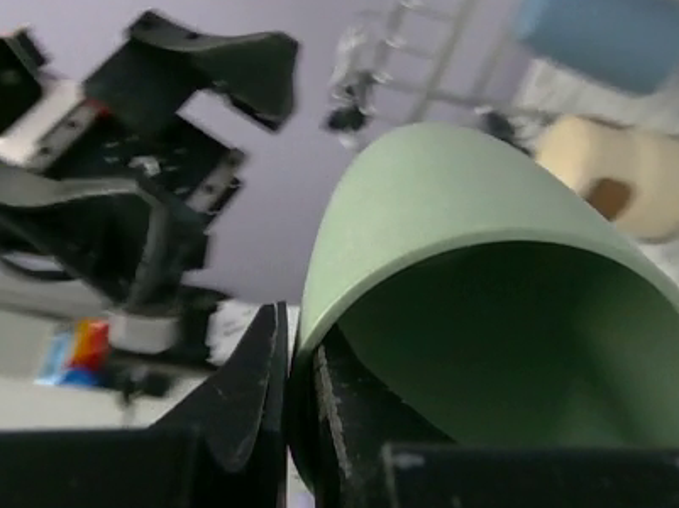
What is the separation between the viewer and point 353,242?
0.129 meters

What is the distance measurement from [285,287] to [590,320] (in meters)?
0.809

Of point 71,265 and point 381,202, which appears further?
point 71,265

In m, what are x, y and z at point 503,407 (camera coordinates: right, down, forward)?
(0.041, 0.038, 0.171)

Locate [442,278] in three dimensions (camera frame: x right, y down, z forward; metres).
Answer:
(0.030, 0.007, 0.198)

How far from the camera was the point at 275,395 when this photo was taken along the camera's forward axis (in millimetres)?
97

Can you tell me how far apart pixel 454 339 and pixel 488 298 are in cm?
1.5

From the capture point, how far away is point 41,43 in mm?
710

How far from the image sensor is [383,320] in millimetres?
187

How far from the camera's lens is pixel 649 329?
143 mm

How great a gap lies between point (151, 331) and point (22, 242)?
0.934 ft

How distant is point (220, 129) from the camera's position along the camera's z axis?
80.8 centimetres

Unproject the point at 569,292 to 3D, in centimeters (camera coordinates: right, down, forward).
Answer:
(5.8, 0.9, 17.3)

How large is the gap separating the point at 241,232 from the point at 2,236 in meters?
0.518

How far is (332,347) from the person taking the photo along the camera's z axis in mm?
113

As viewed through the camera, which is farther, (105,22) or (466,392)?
(105,22)

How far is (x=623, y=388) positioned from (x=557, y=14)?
0.369 metres

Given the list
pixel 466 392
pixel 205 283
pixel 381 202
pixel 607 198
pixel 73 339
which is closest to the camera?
pixel 381 202

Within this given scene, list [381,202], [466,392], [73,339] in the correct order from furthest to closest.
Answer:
[73,339] → [466,392] → [381,202]

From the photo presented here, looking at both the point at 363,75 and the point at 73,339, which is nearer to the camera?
the point at 363,75

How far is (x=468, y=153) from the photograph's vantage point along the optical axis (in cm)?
14.7

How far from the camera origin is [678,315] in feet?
0.426

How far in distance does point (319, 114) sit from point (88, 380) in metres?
2.616
